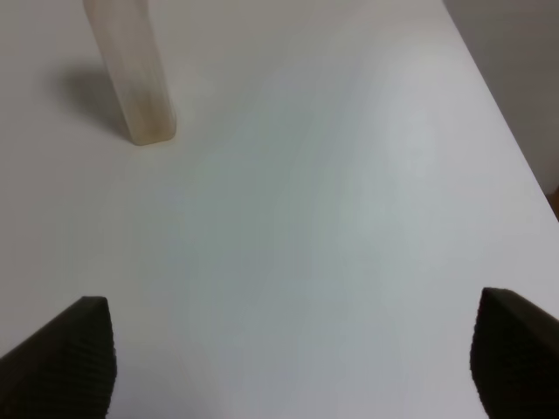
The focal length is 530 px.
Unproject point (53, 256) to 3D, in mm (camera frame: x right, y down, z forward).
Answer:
(-150, 30, 353)

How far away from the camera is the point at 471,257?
374 millimetres

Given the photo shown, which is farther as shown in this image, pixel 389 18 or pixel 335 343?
pixel 389 18

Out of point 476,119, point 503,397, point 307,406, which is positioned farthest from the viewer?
point 476,119

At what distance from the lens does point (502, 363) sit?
4.00 inches

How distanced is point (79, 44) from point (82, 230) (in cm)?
21.2

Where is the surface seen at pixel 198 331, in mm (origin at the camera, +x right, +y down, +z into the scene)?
(-51, 74, 328)

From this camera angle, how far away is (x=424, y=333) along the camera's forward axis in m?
0.337

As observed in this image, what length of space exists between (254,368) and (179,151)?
0.186 m

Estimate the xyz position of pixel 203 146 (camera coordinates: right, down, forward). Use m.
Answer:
(-0.063, -0.051, 0.425)

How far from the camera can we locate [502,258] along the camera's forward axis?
0.374 metres

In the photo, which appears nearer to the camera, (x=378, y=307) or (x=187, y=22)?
(x=378, y=307)

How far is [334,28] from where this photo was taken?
21.08 inches

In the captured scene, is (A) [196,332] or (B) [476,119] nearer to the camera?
(A) [196,332]

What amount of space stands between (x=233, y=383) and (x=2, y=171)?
0.233 m

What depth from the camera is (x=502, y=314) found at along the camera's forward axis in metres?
0.101

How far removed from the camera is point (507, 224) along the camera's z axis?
0.392 meters

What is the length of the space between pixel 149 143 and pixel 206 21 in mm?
175

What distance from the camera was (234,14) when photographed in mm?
541

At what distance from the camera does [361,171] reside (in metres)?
0.419

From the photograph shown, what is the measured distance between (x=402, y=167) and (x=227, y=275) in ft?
0.552

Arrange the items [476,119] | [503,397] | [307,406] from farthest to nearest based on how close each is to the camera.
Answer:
[476,119] > [307,406] > [503,397]

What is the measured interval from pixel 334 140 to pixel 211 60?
0.478 feet
